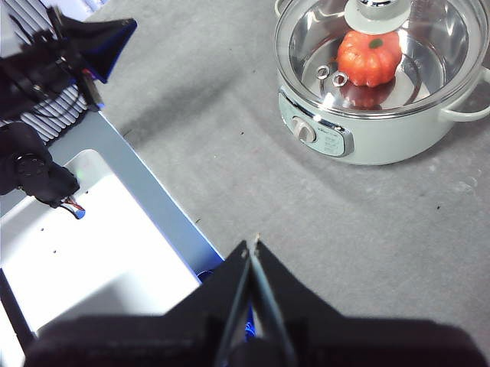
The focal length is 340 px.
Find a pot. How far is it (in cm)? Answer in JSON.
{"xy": [407, 115], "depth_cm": 36.4}
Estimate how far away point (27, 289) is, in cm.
52.7
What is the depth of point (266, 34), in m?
0.630
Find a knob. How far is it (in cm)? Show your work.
Location: (303, 131)
Endpoints: (292, 122), (315, 140)
Size in pixels = sqrt((315 - 292)^2 + (140 - 122)^2) = 29 px
True size: about 3.7 cm
Depth = focal length * true size / size in pixels = 340 * 3.7 / 29 = 43.4 cm
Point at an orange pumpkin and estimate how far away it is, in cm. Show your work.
Location: (370, 59)
Endpoints: (337, 58), (400, 59)
Size in pixels = sqrt((400 - 337)^2 + (59 - 58)^2) = 63 px
True size: about 8.0 cm
Depth = focal length * true size / size in pixels = 340 * 8.0 / 63 = 43.2 cm
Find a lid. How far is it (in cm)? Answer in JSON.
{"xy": [442, 37], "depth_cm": 44.8}
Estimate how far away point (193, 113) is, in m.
0.596
